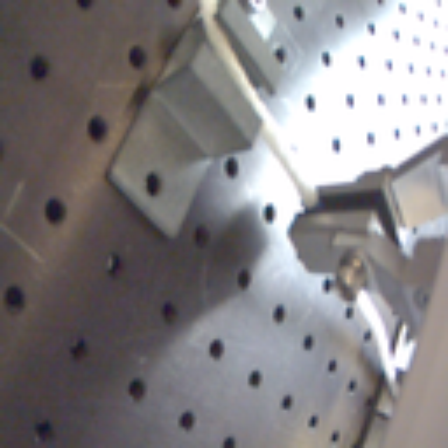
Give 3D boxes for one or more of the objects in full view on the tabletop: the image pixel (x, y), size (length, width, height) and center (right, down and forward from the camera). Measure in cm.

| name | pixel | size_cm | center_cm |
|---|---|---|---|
| gray metal bracket | [194, 113] | [5.1, 2.9, 2.8] | [-0.9, -2.5, 11.8] |

